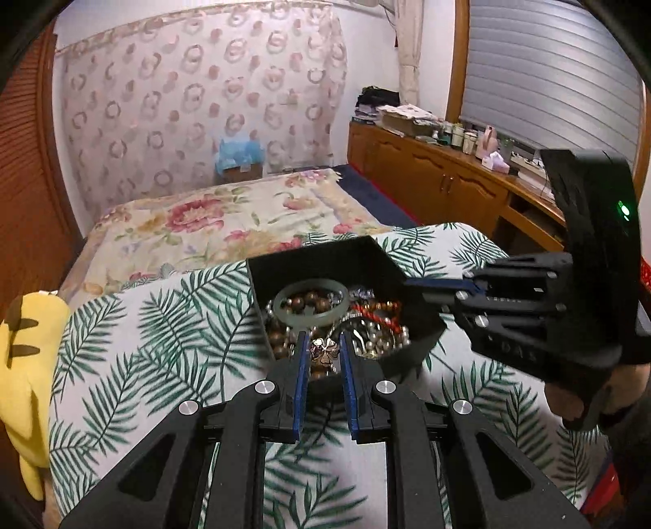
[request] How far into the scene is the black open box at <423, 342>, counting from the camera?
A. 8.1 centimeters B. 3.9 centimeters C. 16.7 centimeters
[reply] C
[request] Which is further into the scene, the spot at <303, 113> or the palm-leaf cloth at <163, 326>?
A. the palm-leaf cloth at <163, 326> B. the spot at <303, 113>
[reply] B
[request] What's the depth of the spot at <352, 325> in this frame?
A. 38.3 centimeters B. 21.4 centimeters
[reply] B
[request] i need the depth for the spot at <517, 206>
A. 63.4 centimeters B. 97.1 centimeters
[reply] B
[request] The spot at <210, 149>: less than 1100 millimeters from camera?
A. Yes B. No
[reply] B
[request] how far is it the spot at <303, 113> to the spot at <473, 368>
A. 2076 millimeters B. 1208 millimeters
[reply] A
